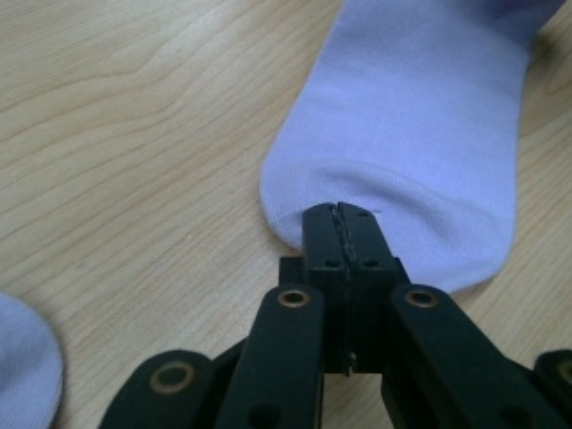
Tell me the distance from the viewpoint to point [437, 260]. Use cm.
Maybe 10.0 cm.

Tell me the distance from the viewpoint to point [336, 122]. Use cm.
Maybe 13.1 cm.

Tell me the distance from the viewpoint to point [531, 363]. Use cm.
Maybe 10.3 cm.

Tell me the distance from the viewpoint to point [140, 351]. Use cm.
Maybe 10.6 cm.

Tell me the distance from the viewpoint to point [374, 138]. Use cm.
Maybe 12.6 cm.

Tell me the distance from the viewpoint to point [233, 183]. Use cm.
Maybe 13.1 cm.

